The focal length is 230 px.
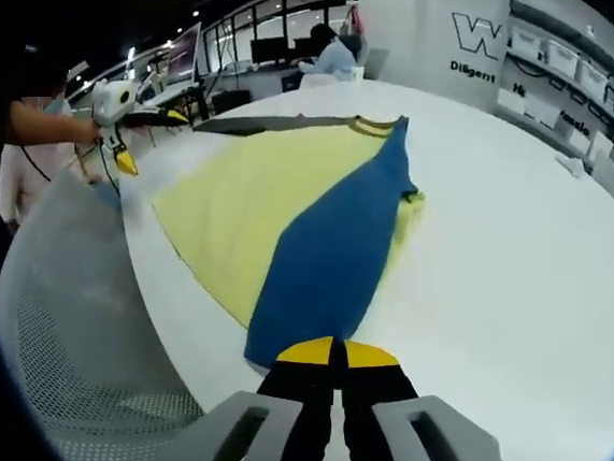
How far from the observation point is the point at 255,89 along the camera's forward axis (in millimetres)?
2168

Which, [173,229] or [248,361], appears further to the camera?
[173,229]

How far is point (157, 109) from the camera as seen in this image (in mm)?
325

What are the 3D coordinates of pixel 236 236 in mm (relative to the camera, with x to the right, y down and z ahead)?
(-76, 7, 236)

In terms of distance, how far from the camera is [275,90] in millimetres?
2001

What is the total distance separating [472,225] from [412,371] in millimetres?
190

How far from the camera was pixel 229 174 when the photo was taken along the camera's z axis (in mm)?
333

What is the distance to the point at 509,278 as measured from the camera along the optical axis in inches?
6.42

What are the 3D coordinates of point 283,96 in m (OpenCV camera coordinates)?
(-0.098, -0.495, 0.733)

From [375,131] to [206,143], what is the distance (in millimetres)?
369

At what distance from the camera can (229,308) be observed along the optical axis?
0.588 feet

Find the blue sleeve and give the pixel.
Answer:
(336, 257)

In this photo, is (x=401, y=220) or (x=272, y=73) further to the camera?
(x=272, y=73)

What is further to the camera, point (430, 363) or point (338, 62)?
point (338, 62)

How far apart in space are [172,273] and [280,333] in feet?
0.477

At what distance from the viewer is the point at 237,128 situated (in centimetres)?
49.6

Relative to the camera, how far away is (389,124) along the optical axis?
397 millimetres

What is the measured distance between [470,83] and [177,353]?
2.839 m
